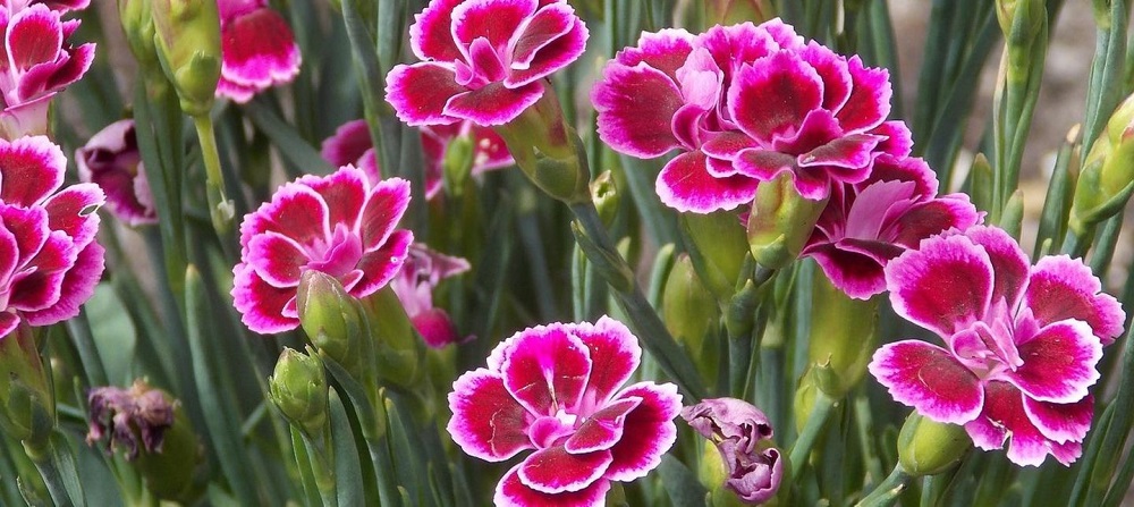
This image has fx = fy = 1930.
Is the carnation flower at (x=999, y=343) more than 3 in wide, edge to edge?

No

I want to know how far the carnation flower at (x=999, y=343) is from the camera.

31 cm

